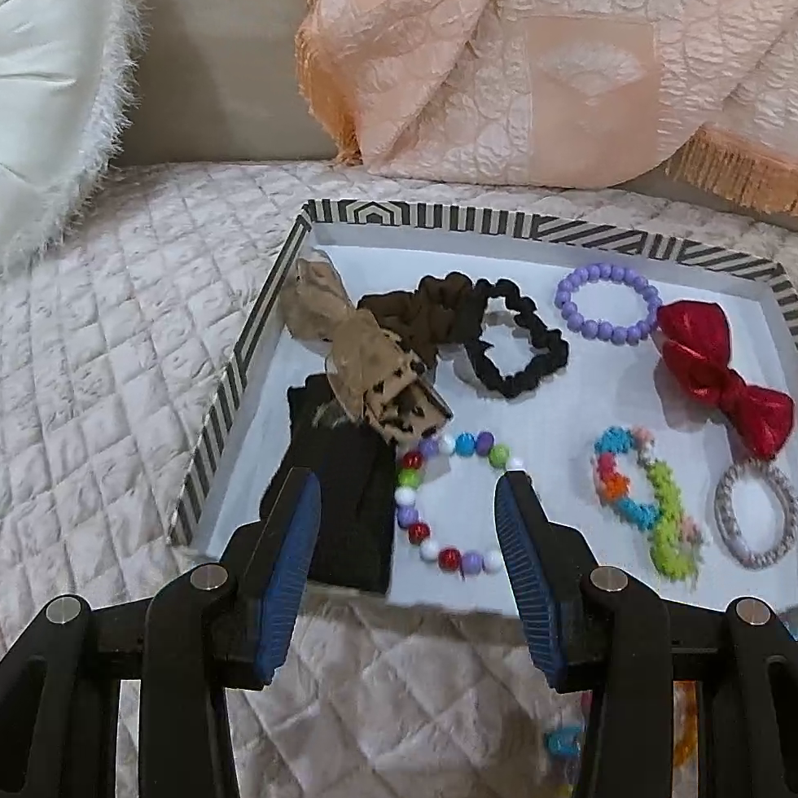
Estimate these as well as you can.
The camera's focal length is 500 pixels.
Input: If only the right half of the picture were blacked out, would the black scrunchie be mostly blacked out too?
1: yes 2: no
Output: 1
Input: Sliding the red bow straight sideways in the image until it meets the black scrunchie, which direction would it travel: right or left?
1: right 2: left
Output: 2
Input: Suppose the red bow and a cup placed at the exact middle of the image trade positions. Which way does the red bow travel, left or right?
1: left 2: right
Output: 1
